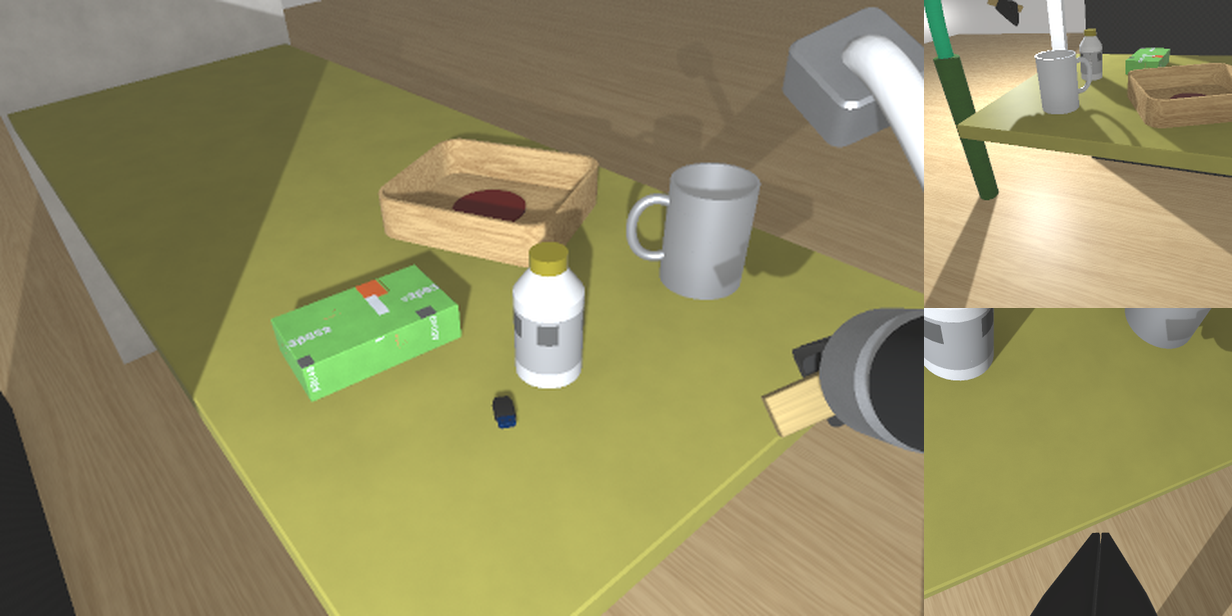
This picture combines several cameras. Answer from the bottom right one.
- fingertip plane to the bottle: 13.8 centimeters.
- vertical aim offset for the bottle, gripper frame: Up 6.2 centimeters.
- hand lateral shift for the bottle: Left 10.0 centimeters.
